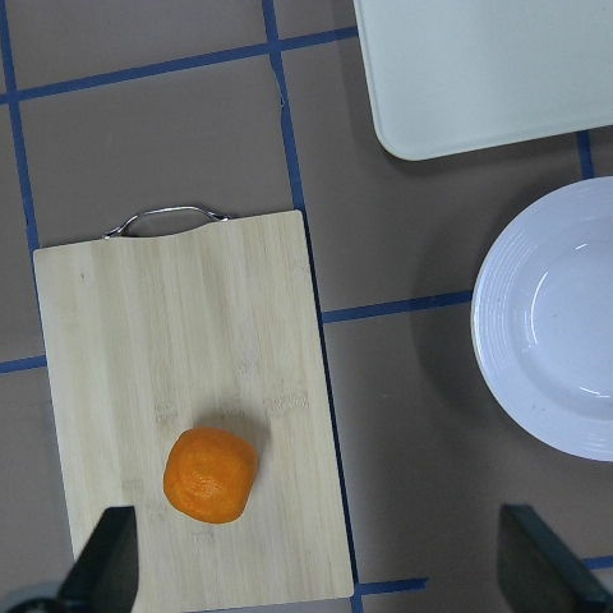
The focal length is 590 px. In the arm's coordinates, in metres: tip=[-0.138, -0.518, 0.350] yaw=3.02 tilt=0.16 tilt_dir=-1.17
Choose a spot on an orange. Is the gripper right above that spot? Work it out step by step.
Orange: pixel (210, 476)
Going straight down, the gripper lands at: (318, 386)
Gap right in the image: about -0.082 m
Gap up in the image: about -0.059 m
Image right, in the arm's axes = (cos(yaw), sin(yaw)) = (cos(3.02), sin(3.02)) = (-0.993, 0.121)
Image up, in the arm's axes = (-sin(yaw), cos(yaw)) = (-0.121, -0.993)
Move = gap right * image right + gap up * image up = -0.082 * (-0.993, 0.121) + (-0.059) * (-0.121, -0.993) = (0.089, 0.049) m
Goal = tip + move = (-0.138, -0.518) + (0.089, 0.049) = (-0.049, -0.469) m
Length of the move = sqrt(0.089^2 + 0.049^2) = 0.102 m
Lined up (within 0.02 m)? 0.102 >= 0.02, so no
